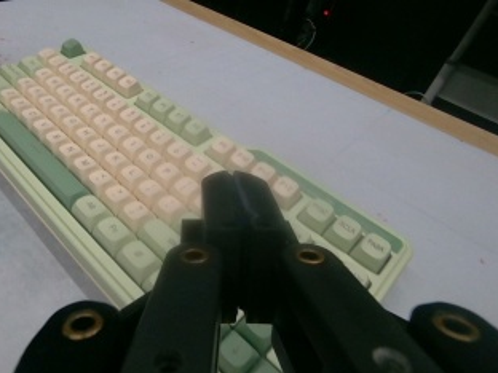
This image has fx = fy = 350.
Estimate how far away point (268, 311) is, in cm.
8.2
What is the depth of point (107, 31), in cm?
47.3
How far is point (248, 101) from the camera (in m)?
0.381
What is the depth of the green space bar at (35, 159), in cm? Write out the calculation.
Physical span ≈ 1.8 cm
Endpoints: (28, 166), (47, 148)
Span in pixels = √((47 - 28)² + (166 - 148)²) = 26 px
Distance = focal length × physical span / span in pixels = 350 × 1.8 / 26 = 24.2 cm
